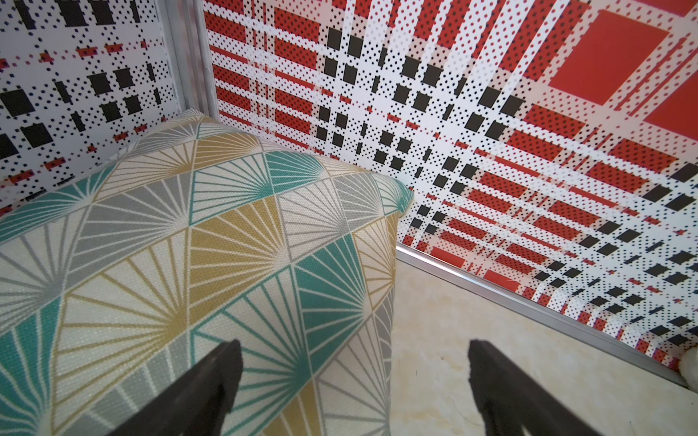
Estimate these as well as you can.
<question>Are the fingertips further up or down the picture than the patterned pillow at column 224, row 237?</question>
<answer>Down.</answer>
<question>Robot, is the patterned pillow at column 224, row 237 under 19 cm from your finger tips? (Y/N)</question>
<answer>Y.</answer>
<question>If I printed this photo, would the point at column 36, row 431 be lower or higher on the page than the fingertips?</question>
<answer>Lower.</answer>
